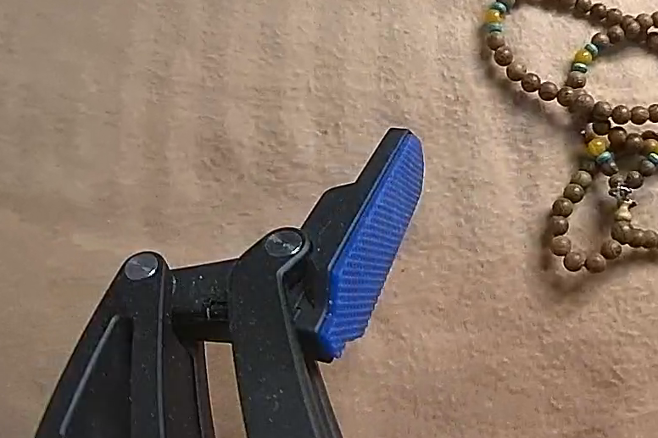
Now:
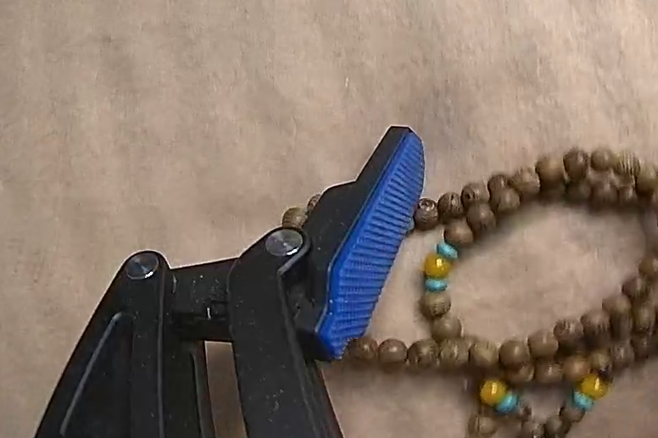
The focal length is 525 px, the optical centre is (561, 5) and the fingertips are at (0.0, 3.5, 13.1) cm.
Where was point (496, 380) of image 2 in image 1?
[602, 137]
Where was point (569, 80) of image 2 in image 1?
out of view
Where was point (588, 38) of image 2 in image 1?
out of view
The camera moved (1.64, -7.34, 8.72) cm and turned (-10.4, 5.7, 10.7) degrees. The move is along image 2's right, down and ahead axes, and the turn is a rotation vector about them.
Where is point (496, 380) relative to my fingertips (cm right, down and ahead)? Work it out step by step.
Match in image 1: (602, 137)
Lens distortion: too large to triangulate
Depth by eye ≈ 9.6 cm
Right of the camera ≈ -1.5 cm
Down from the camera ≈ 8.5 cm
Offset = (right, down, depth) − fingertips = (-1.5, 8.5, 9.6) − (0.0, 3.5, 13.1) = (-1.5, 5.0, -3.5) cm
Would the fingertips close on that exact spot? no
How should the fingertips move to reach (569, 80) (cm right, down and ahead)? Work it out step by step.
Match in image 1: out of view, so can't triangulate
Depth by eye ≈ 13.5 cm
Right of the camera = (x − centre x) × depth ÷ focal length = (569 − 561) × 13.5 ÷ 525 = 0.2 cm
Down from the camera = (y − centre y) × depth ÷ focal length = (80 − 5) × 13.5 ÷ 525 = 1.9 cm
Offset = (right, down, depth) − fingertips = (0.2, 1.9, 13.5) − (0.0, 3.5, 13.1) = (0.2, -1.6, 0.4) cm
Would the fingertips close on that exact spot? maybe
